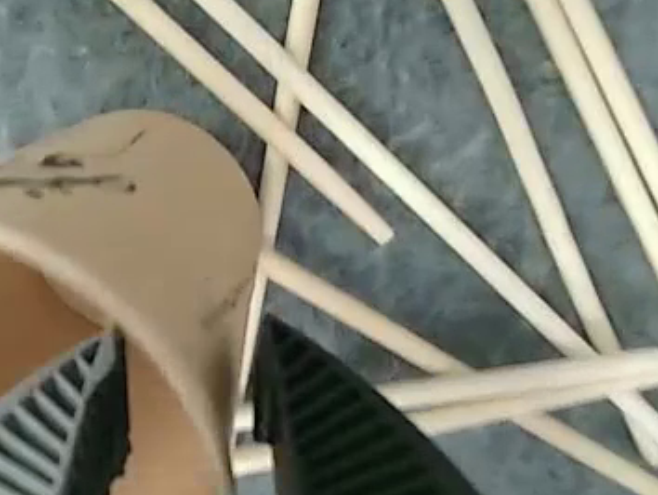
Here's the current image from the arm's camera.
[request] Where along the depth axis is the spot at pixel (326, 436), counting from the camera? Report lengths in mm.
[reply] It's about 107 millimeters away.
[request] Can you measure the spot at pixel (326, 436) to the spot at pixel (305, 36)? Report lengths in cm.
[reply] Best guess: 10.3 centimeters.
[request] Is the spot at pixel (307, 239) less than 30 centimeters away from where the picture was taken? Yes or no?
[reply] yes
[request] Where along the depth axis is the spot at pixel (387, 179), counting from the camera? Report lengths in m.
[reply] 0.195 meters, roughly.
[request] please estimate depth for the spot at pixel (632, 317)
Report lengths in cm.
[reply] The camera is 21.0 centimeters from the spot at pixel (632, 317).
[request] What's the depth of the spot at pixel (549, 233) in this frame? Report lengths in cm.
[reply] Approximately 20.2 centimeters.
